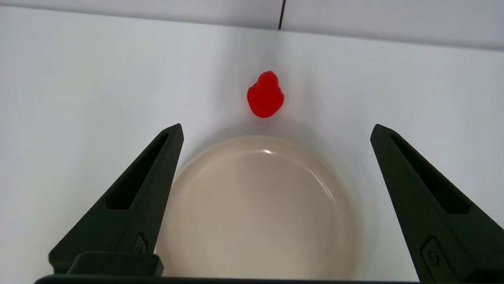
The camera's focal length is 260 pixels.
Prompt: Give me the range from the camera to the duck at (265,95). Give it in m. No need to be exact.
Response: 0.31m

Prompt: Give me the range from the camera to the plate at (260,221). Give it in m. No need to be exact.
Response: 0.29m

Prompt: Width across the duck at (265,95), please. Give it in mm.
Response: 46mm

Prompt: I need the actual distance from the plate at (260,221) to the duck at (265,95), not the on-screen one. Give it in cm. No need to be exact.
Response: 15cm

